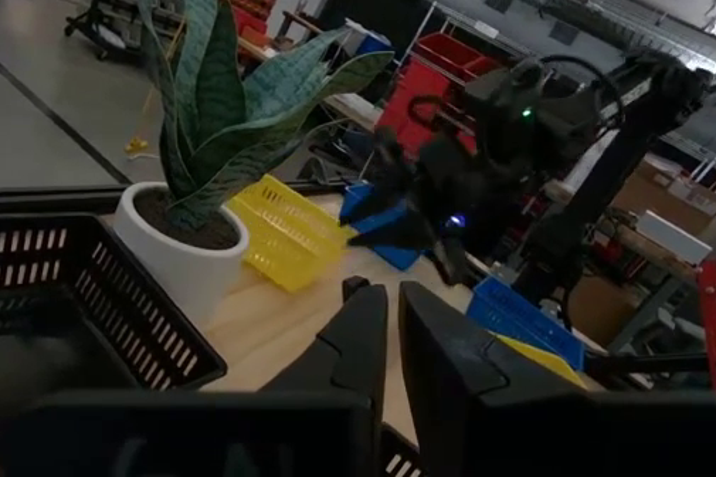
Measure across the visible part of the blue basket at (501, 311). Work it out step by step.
True size ≈ 15.8 cm
Edge pixels: (474, 292), (581, 363)
Size in pixels = √((581 − 474)² + (363 − 292)²) = 128 px
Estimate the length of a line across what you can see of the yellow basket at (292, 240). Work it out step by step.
True size ≈ 9.2 cm
Edge pixels: (257, 269), (304, 199)
Size in pixels = √((304 − 257)² + (269 − 199)²) = 84 px
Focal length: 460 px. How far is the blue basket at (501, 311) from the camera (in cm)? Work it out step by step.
Depth = focal length × true size / size in pixels = 460 × 15.8 / 128 = 56.8 cm
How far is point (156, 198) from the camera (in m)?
0.305
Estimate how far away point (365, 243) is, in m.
0.473
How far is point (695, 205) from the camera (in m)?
1.873
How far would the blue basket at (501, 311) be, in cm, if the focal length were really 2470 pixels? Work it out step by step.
Depth = focal length × true size / size in pixels = 2470 × 15.8 / 128 = 304.9 cm
